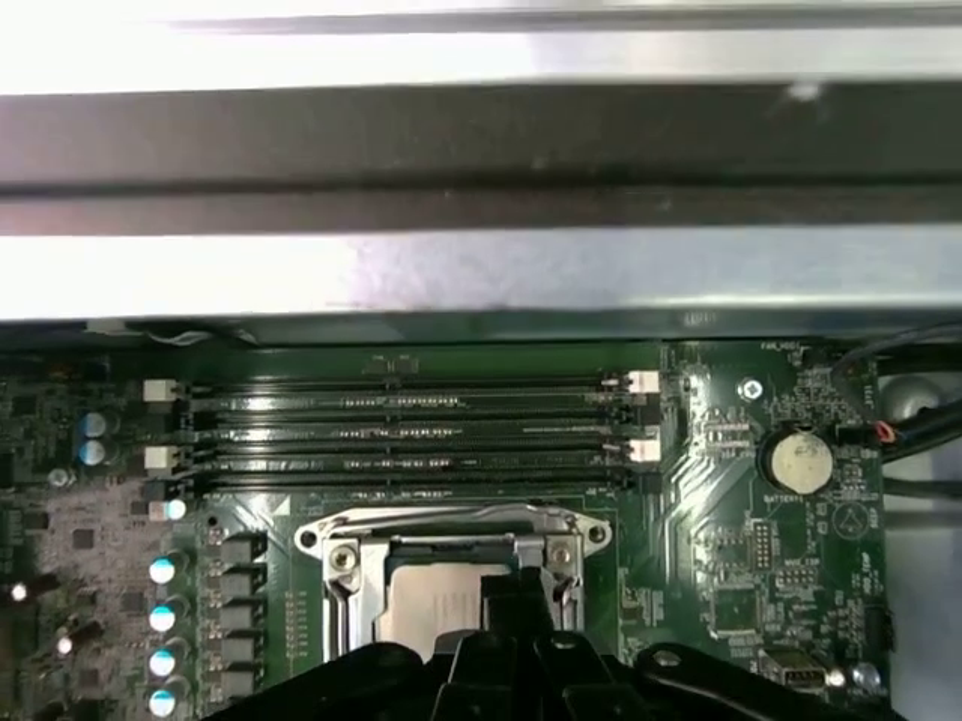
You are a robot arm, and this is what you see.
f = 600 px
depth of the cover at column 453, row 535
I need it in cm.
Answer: It's about 19.2 centimeters away.
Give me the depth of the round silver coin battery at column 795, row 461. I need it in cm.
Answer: Maybe 19.0 centimeters.
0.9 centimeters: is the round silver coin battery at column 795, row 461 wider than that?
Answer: Yes
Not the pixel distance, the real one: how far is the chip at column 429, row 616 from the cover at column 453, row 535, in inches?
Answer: Roughly 1.0 inches.
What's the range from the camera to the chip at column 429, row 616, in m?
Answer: Estimated at 0.186 meters.
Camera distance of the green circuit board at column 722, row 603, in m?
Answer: Approximately 0.194 meters.
